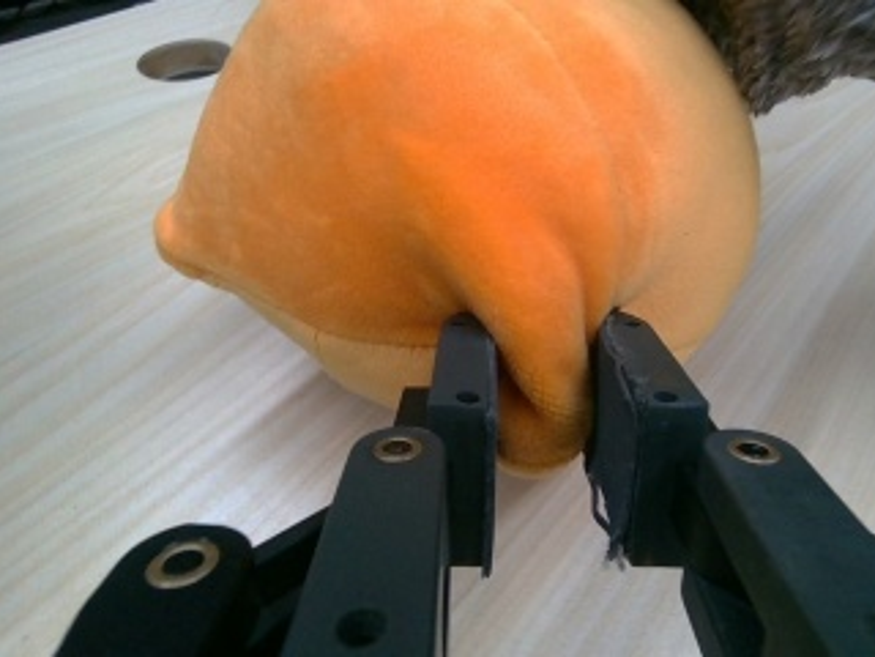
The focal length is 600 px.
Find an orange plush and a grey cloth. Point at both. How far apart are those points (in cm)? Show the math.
Orange plush: at (479, 157), depth ≈ 8.3 cm
Grey cloth: at (794, 45), depth ≈ 14.2 cm
Offset across the image ≈ 8.7 cm
Depth offset = 14.2 − 8.3 = 5.9 cm
Distance = √(offset across the image² + depth offset²) = √(8.7² + 5.9²) = 10.5 cm
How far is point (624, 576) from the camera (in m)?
0.147
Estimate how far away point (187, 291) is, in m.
0.204
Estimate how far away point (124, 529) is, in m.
0.149
